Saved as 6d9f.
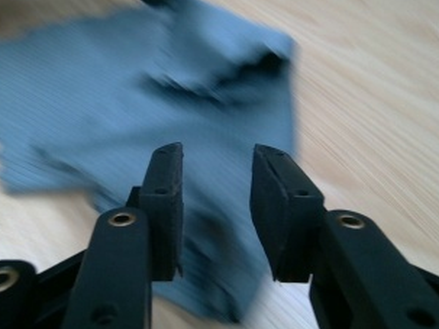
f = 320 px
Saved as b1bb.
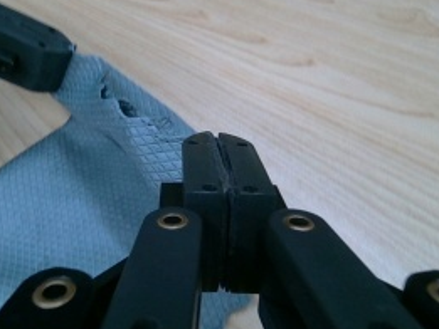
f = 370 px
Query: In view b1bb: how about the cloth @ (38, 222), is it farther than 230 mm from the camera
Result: no
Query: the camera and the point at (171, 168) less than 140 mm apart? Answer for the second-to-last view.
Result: yes
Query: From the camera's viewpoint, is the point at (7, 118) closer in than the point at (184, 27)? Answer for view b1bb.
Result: yes
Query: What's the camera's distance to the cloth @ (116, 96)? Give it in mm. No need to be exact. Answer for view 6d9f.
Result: 169 mm
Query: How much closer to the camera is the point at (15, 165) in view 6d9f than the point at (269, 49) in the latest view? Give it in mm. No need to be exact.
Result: 77 mm
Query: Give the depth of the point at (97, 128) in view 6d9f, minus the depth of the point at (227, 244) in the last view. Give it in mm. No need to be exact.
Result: 79 mm
